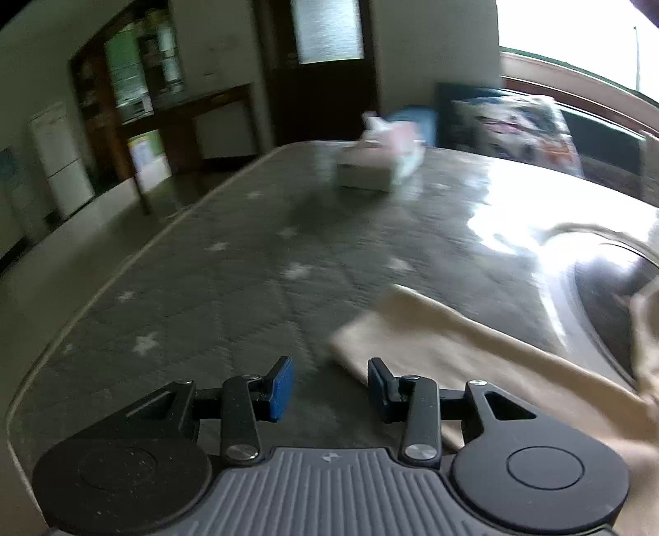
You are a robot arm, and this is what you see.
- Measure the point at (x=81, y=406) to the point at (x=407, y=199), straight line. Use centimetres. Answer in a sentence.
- The segment joining the point at (x=81, y=406) and the point at (x=407, y=199) has a length of 40.5 cm.
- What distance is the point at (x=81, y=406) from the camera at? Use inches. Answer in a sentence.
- In camera coordinates, the point at (x=81, y=406) has a depth of 7.1 in.
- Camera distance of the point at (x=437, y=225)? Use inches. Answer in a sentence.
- From the viewpoint of this photo, the point at (x=437, y=225) is 12.2 in away.
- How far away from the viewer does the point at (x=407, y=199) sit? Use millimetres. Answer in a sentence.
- Seen from the camera, the point at (x=407, y=199) lies at a depth of 355 mm.
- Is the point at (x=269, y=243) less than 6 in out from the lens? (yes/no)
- No
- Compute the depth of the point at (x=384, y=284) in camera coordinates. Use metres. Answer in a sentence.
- The point at (x=384, y=284) appears at a camera distance of 0.250 m.
